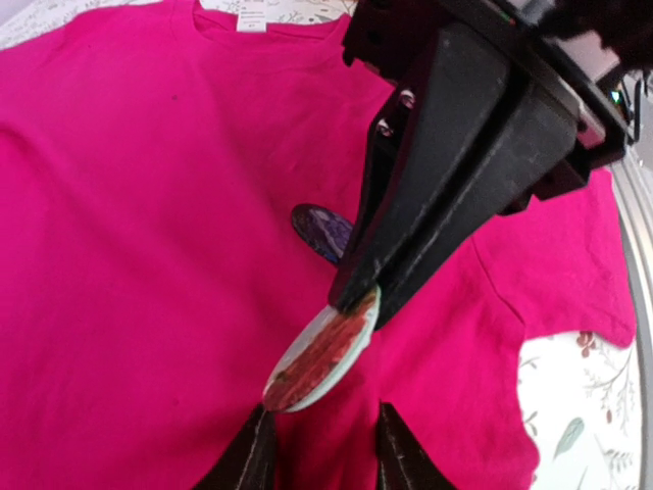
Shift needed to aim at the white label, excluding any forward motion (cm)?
6.8 to the left, 15.9 up
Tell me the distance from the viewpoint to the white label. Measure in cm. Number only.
27.5
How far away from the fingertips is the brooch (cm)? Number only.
2.8
